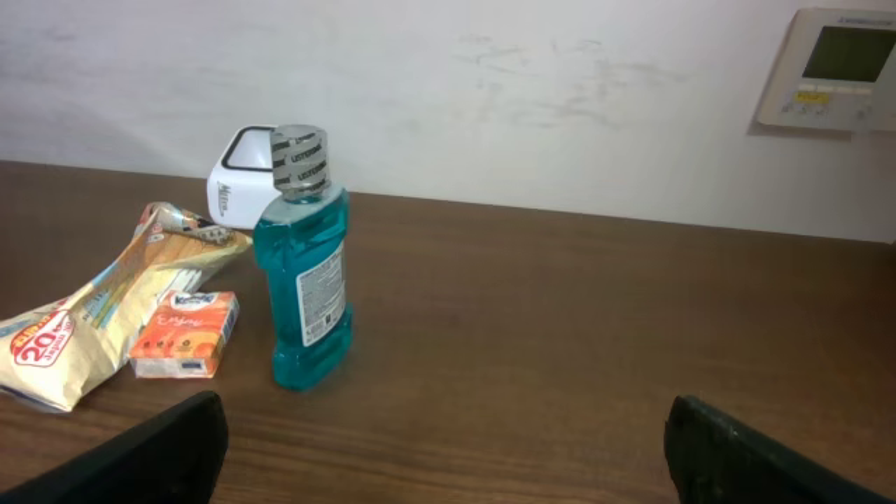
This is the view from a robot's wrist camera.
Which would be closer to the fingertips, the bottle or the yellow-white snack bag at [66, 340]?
The bottle
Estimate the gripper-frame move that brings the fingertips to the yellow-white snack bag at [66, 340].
Left by 24.2 cm, down by 10.1 cm, forward by 16.3 cm
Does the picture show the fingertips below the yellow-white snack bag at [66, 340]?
Yes
